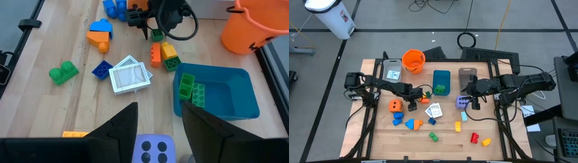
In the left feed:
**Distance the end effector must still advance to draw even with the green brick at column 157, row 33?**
About 38.5 centimetres, forward only.

